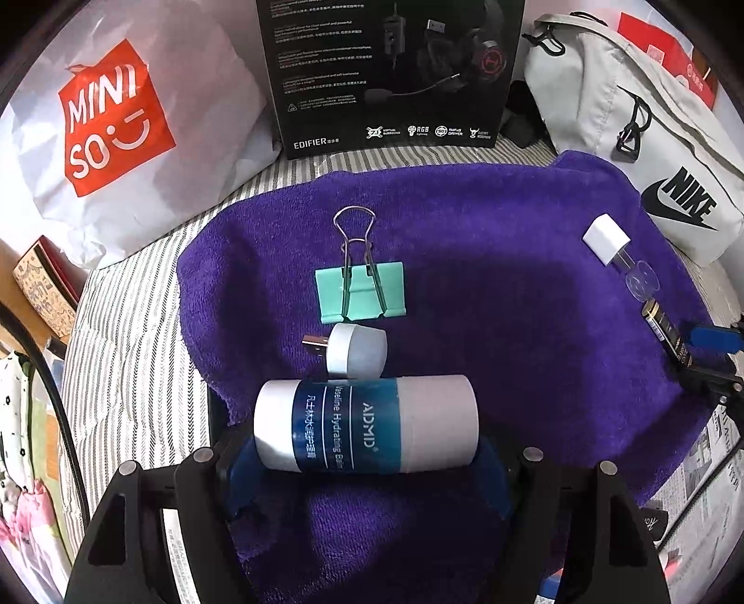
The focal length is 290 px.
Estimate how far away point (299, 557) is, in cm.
8.6
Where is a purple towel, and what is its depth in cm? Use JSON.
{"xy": [512, 305], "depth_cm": 14.2}
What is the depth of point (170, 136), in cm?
11.1
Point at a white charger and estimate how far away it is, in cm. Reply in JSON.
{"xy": [355, 351], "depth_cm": 11.2}
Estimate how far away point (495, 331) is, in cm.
13.5
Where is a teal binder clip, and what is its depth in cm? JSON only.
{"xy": [370, 290], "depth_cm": 13.3}
